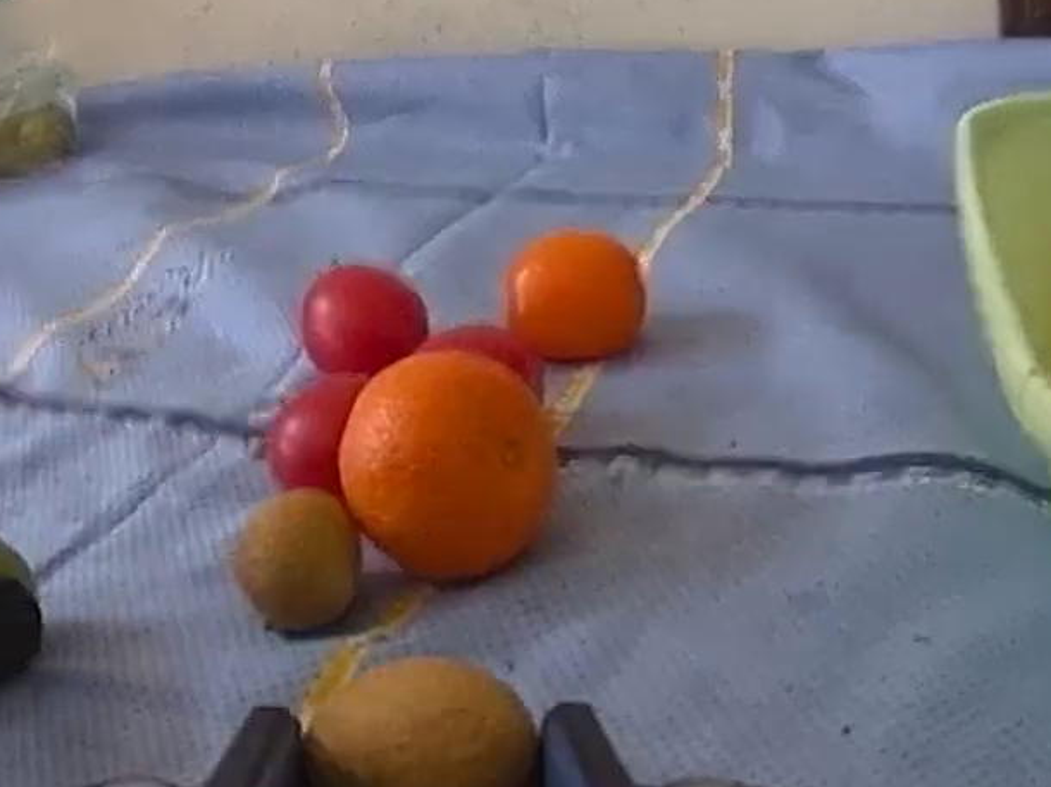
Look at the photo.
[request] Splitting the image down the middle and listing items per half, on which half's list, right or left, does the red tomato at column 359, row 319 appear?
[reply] left
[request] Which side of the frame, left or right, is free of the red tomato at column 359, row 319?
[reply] right
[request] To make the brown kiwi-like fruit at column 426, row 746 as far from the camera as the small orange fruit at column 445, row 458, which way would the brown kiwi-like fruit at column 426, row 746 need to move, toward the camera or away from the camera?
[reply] away from the camera
